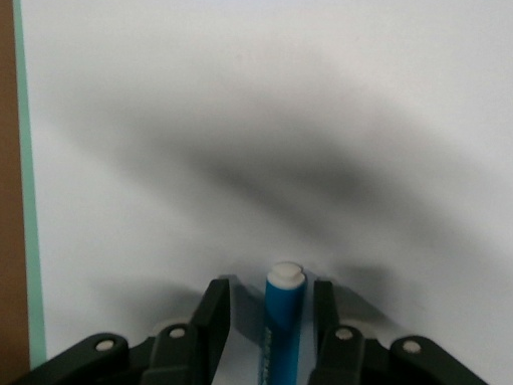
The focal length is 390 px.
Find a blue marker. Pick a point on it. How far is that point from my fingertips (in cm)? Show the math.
Where the fingertips would meet: at (273, 305), depth ≈ 16.4 cm
Blue marker: at (287, 279), depth ≈ 15.2 cm
Ahead = object depth − fingertip depth = 15.2 − 16.4 = -1.2 cm
Right of the fingertips ≈ 0.6 cm
Down from the fingertips ≈ -1.4 cm
Total distance = √(ahead² + right² + down²) = √((-1.2)² + 0.6² + (-1.4)²) = 1.9 cm
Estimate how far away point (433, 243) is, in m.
0.16
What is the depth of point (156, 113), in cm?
15.7
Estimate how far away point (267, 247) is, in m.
0.16
